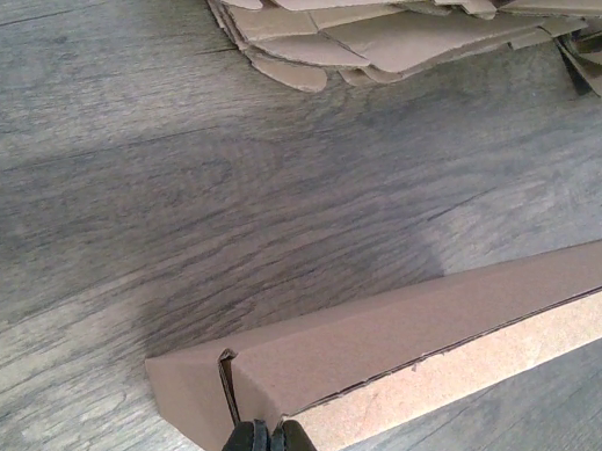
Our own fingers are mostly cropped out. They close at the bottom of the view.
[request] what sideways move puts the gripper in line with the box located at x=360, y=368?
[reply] right: 2.3 cm
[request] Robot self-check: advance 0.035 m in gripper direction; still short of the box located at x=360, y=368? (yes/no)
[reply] no
